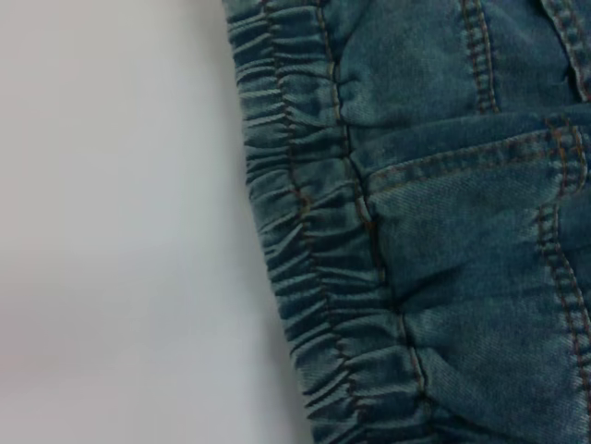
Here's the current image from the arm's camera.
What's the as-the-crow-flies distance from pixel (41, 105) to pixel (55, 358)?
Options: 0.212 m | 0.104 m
0.104 m

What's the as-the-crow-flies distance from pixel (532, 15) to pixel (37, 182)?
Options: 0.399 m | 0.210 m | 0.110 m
0.210 m

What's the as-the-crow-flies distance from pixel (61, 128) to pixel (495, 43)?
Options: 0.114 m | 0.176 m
0.176 m

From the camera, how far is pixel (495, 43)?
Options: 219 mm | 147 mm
219 mm

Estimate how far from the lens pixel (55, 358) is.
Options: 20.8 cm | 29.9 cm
20.8 cm

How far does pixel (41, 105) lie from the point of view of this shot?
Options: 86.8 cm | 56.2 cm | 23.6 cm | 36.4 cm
23.6 cm

